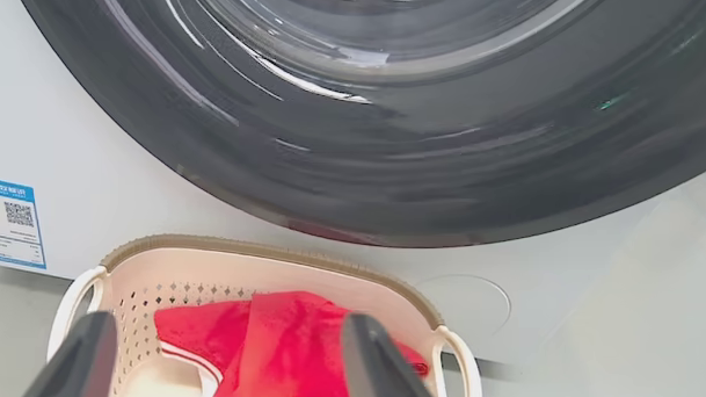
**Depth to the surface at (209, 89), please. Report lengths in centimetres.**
It's roughly 39.0 cm from the lens.

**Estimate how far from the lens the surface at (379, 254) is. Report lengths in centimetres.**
51.7 cm, roughly.

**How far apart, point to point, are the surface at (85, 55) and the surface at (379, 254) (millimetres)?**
About 290 mm.

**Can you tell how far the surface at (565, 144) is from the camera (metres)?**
Looks like 0.405 m.

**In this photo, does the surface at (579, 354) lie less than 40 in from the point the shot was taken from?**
Yes.

